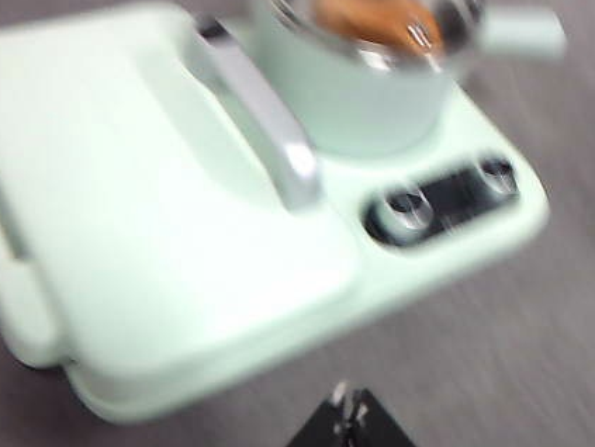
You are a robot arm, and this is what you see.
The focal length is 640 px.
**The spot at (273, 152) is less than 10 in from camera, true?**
No

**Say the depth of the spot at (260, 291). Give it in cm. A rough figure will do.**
34

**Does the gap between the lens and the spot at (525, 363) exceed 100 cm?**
No

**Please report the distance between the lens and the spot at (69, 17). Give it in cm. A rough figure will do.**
59

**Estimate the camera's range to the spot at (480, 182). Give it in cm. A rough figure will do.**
45

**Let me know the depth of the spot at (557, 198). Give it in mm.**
551

